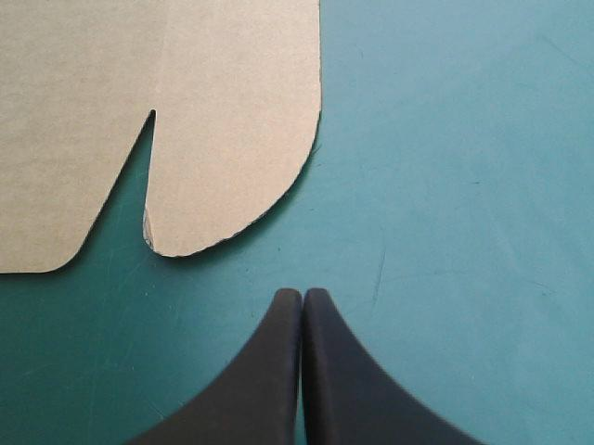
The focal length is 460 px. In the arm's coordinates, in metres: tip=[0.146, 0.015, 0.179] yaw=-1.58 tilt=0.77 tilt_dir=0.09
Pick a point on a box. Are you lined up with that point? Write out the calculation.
Box: pixel (139, 74)
Spot straight below the gripper: (316, 355)
Gap right in the picture ≈ -0.111 m
Gap up in the picture ≈ 0.165 m
Picture right, in the arm's axes = (cos(yaw), sin(yaw)) = (cos(-1.58), sin(-1.58)) = (-0.009, -1.000)
Picture up, in the arm's axes = (-sin(yaw), cos(yaw)) = (1.000, -0.009)
Move = gap right * picture right + gap up * picture up = -0.111 * (-0.009, -1.000) + 0.165 * (1.000, -0.009) = (0.166, 0.110) m
Goal = tip + move = (0.146, 0.015) + (0.166, 0.110) = (0.312, 0.125) m
Distance to move = sqrt(0.166^2 + 0.110^2) = 0.199 m
Lined up (within 0.02 m)? 0.199 >= 0.02, so no
